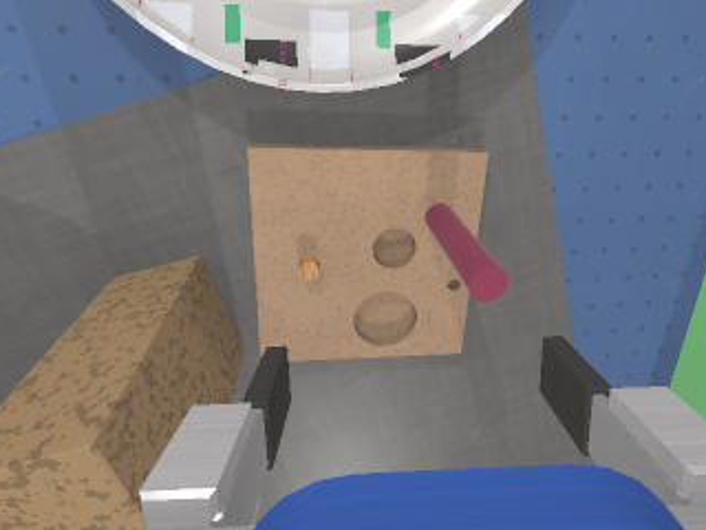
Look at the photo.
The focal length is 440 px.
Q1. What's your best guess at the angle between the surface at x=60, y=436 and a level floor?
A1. 90 deg

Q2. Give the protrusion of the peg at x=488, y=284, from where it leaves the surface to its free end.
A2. 7 centimetres

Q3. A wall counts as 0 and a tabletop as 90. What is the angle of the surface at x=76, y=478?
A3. 90 deg

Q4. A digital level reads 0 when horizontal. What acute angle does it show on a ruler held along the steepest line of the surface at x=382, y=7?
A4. 0 deg

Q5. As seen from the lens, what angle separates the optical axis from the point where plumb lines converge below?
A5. 27 deg

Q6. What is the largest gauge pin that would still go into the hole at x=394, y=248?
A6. 2 centimetres

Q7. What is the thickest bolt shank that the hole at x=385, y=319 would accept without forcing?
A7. 3 centimetres

